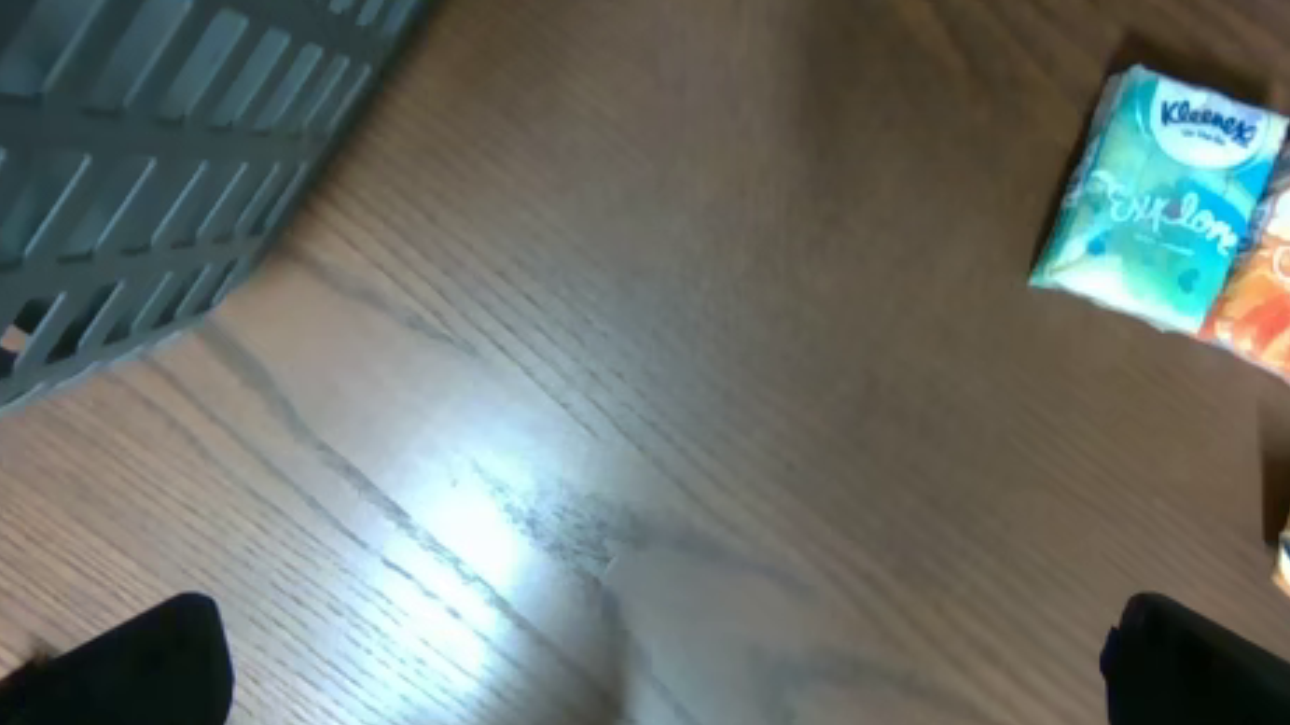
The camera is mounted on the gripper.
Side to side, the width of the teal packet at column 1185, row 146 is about 5.4cm.
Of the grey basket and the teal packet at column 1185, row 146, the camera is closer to the grey basket.
